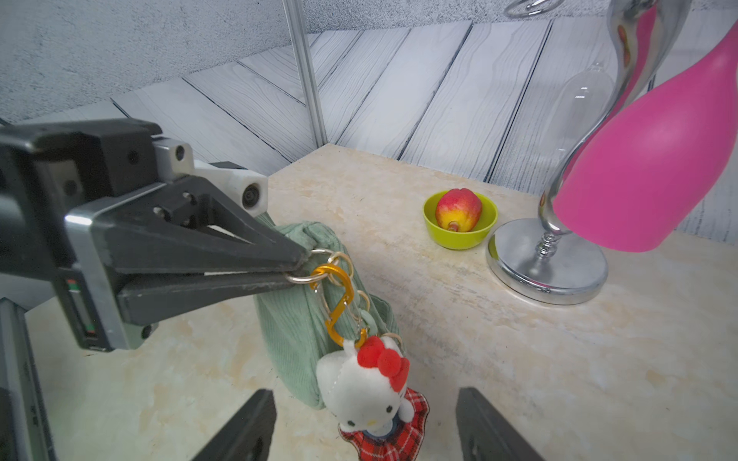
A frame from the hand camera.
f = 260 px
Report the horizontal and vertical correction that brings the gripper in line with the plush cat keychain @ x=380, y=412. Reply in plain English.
Just 0.7 centimetres to the right and 5.0 centimetres down.
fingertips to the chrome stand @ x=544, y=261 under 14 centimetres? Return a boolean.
False
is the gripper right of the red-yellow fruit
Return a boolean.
False
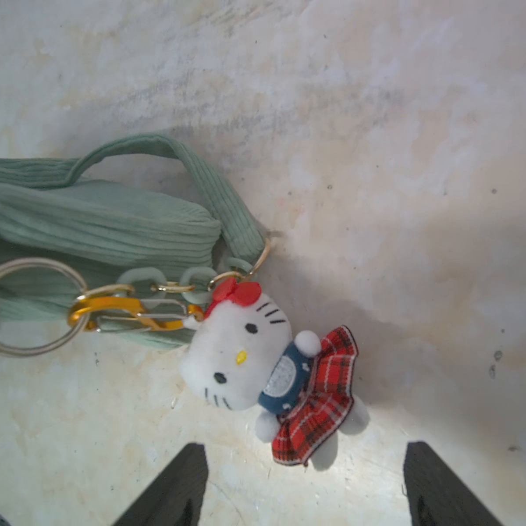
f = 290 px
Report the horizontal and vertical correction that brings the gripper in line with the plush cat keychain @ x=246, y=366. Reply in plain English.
Just 2.6 centimetres to the left and 0.1 centimetres up.
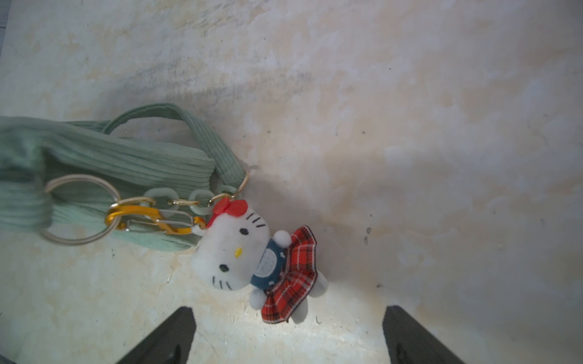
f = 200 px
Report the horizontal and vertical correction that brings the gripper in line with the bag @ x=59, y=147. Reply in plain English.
Just 14.2 centimetres to the left and 5.5 centimetres up.
